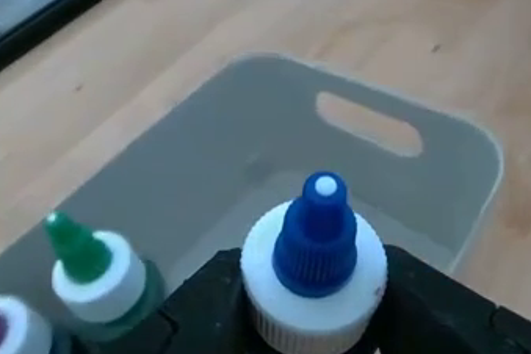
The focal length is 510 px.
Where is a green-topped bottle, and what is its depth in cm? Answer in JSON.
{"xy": [88, 268], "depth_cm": 15.4}
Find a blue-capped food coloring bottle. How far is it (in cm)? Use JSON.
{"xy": [314, 260], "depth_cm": 8.1}
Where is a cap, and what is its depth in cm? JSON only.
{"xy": [307, 331], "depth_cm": 8.4}
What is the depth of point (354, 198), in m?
0.28
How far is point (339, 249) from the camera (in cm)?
8.1
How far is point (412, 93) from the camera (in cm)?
32.5
